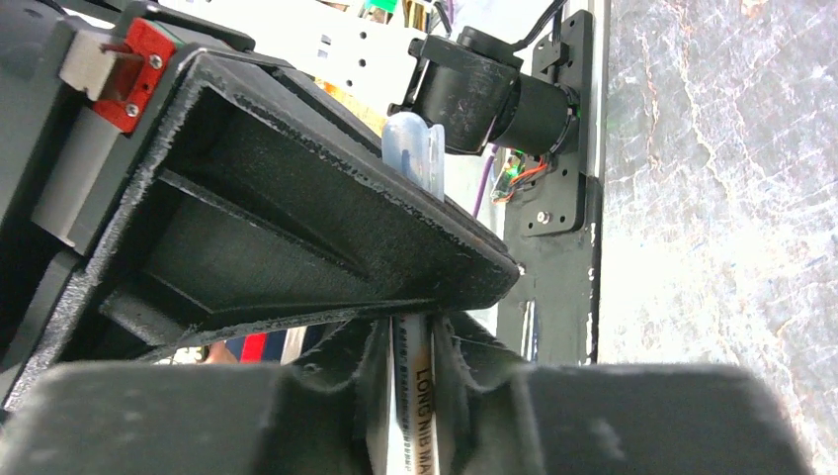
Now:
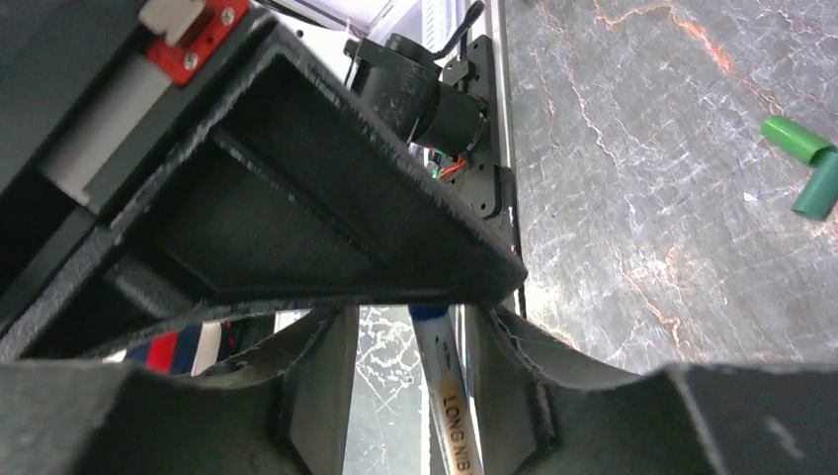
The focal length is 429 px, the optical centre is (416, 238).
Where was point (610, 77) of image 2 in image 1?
[737, 80]
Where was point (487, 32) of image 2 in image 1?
[588, 5]
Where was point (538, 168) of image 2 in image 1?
[629, 184]
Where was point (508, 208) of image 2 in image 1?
[591, 224]
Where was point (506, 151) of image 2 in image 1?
[595, 157]
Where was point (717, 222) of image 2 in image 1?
out of view
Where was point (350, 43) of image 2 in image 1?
[414, 41]
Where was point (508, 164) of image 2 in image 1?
[596, 173]
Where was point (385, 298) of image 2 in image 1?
moved
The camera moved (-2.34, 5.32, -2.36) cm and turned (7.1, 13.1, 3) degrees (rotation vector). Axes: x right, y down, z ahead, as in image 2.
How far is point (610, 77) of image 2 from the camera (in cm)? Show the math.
Same point in image 1: (737, 80)
Lens distortion: small
Corrected for the turn = (737, 80) rotated by (-7.1, -13.1, -3) degrees = (591, 142)
Parallax in y = 142 - 77 = 65 px
Pixels from centre = 142 - 238 = -96 px
Depth = (focal length * move down - pixels from centre * move ahead) / parallax = (429 * 5.32 - (-96) * (-2.36)) / 65 = (2282.28 - 226.56) / 65 = 2055.72 / 65 = 31.6 cm
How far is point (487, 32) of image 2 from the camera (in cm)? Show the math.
Same point in image 1: (588, 5)
Lens distortion: small
Corrected for the turn = (588, 5) rotated by (-7.1, -13.1, -3) degrees = (466, 75)
Parallax in y = 75 - 32 = 43 px
Pixels from centre = 75 - 238 = -163 px
Depth = (focal length * move down - pixels from centre * move ahead) / parallax = (429 * 5.32 - (-163) * (-2.36)) / 43 = (2282.28 - 384.68) / 43 = 1897.6 / 43 = 44.1 cm
